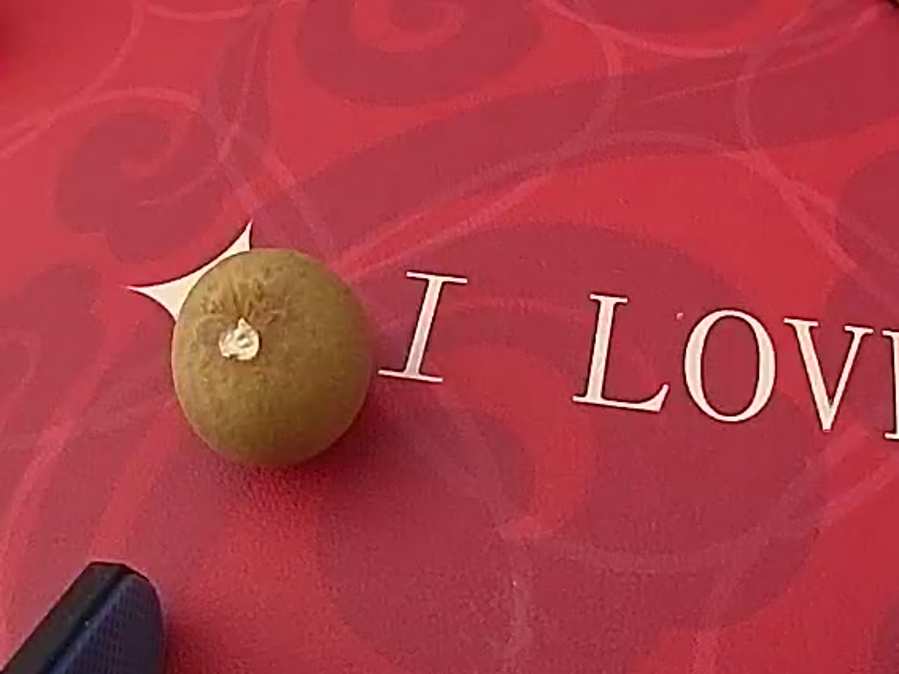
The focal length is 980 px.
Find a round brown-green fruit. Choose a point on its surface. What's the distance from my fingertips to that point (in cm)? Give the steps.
Where the fingertips would meet: at (574, 565), depth ≈ 12.9 cm
Round brown-green fruit: at (269, 350), depth ≈ 10.8 cm
Ahead = object depth - fingertip depth = 10.8 - 12.9 = -2.1 cm
Right of the fingertips ≈ -3.5 cm
Down from the fingertips ≈ -3.0 cm
Distance = sqrt(ahead^2 + right^2 + down^2) = sqrt((-2.1)^2 + (-3.5)^2 + (-3.0)^2) = 5.1 cm
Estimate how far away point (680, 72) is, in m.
0.169
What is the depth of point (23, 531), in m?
0.118
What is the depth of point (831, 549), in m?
0.119
